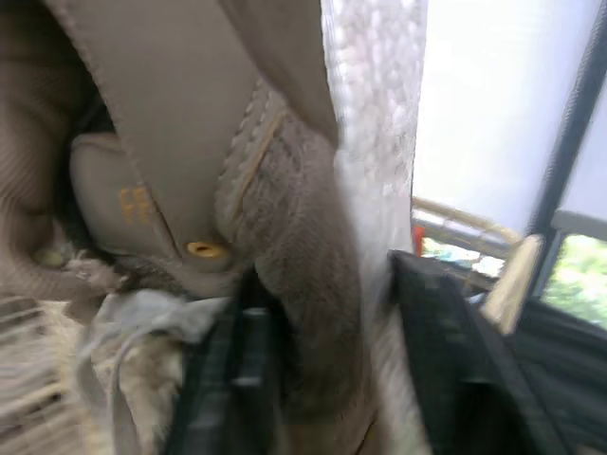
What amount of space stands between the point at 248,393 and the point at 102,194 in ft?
0.190

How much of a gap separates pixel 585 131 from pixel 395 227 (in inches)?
22.89

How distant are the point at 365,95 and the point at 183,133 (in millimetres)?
36

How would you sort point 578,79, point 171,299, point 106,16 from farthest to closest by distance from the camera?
point 578,79 > point 171,299 > point 106,16

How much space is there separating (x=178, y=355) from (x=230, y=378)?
2.5cm

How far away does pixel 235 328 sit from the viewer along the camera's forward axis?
0.068 m

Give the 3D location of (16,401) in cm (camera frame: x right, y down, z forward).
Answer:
(-19.5, 11.8, 25.1)

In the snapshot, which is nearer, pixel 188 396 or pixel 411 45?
pixel 188 396

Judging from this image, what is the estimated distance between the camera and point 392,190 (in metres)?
0.091

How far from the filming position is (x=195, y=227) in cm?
7.6

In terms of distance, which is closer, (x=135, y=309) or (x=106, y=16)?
(x=106, y=16)

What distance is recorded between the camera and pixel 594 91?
19.64 inches

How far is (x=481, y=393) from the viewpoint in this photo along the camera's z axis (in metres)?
0.062

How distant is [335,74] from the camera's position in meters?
0.066

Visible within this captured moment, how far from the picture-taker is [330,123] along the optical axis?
0.066 metres

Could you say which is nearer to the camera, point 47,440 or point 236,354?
point 236,354

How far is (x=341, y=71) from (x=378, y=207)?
0.097 feet

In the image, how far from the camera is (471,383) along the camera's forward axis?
0.205 feet

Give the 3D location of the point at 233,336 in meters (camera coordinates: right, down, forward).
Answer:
(-0.012, 0.019, 0.067)

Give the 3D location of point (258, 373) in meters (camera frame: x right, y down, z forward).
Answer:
(-0.008, 0.025, 0.065)

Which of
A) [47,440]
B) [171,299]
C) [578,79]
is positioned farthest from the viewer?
[578,79]

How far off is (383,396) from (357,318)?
2.7 cm

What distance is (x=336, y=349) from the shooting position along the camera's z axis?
82mm
